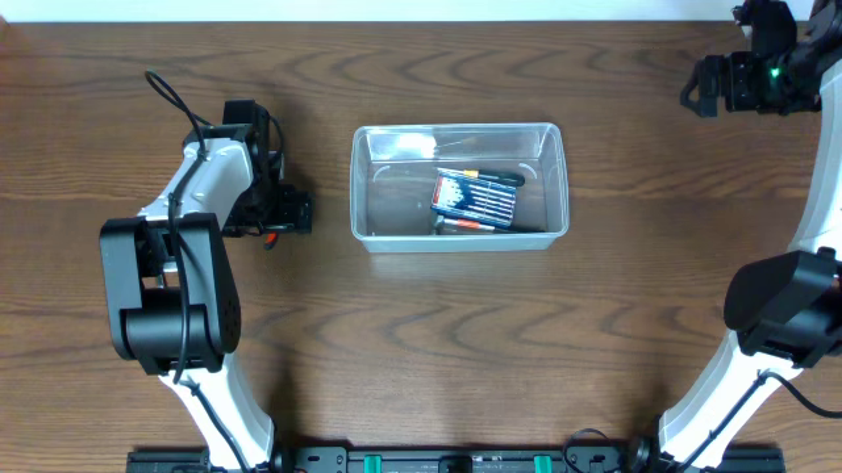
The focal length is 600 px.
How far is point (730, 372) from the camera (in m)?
0.571
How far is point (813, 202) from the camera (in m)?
0.502
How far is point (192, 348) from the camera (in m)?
0.511
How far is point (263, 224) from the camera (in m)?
0.845
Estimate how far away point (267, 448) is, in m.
0.688
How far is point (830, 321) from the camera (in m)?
0.507
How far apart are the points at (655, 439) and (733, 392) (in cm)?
14.9
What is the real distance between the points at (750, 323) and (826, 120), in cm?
18.7
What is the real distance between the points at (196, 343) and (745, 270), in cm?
49.1
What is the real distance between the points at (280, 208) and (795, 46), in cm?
64.8
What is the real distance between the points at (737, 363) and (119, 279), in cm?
55.4
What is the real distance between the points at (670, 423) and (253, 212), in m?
0.577
